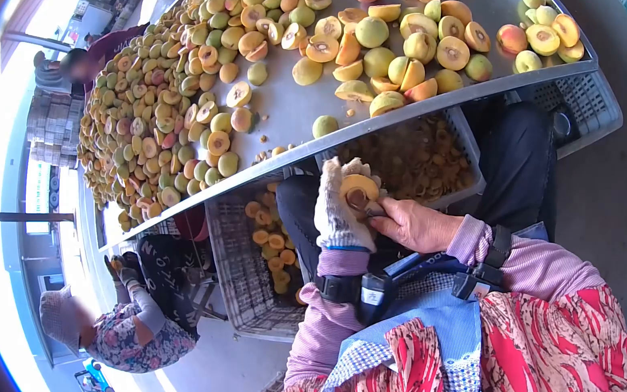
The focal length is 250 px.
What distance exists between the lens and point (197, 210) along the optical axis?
3.145 ft

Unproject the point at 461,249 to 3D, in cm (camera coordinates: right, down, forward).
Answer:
(16.6, 6.3, 24.1)

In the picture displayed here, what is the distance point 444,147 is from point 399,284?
1.284ft

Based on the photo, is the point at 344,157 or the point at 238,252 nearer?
the point at 344,157

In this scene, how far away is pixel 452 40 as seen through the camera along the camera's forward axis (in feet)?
0.996

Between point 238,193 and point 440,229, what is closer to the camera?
point 440,229

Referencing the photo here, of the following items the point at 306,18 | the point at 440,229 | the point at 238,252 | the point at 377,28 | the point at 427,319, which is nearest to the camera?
the point at 427,319

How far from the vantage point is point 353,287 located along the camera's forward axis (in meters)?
0.298

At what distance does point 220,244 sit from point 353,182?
62.8cm

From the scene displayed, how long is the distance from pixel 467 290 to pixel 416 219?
0.346 ft

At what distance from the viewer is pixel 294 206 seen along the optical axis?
1.423 ft

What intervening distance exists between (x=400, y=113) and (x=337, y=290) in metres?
0.269

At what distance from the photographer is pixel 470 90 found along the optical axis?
0.960 ft

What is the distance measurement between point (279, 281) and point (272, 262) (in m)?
0.083

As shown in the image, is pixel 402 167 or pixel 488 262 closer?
pixel 488 262

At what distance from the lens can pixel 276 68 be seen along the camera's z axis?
535 mm

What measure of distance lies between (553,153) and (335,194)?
14.05 inches

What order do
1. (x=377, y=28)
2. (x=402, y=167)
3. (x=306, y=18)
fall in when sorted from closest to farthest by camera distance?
(x=377, y=28), (x=306, y=18), (x=402, y=167)

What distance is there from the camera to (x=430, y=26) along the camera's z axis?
32.1cm

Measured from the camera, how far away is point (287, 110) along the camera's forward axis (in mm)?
504

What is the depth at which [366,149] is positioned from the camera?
2.129 feet

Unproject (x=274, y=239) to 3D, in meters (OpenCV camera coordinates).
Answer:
(-0.144, 0.159, 0.886)

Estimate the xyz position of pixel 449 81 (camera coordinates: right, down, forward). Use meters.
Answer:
(0.217, -0.189, 0.328)
